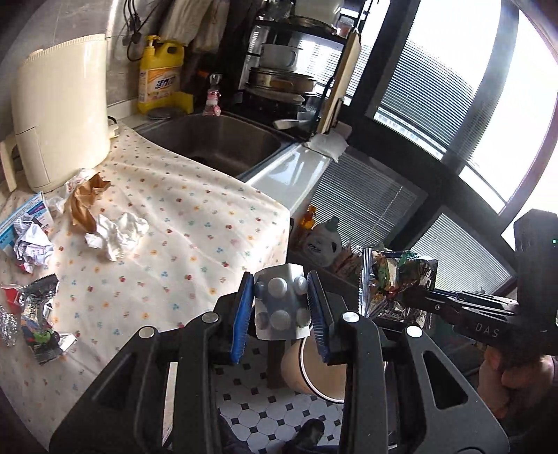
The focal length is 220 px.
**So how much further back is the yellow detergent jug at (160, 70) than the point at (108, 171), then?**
12.7 centimeters

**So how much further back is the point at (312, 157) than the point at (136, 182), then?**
22.2 centimeters

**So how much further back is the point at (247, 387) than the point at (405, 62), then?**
35.8 centimeters

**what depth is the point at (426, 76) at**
45.8 centimeters

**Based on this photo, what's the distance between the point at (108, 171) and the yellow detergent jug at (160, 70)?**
36.0 centimeters

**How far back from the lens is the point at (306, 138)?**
55.8 centimeters

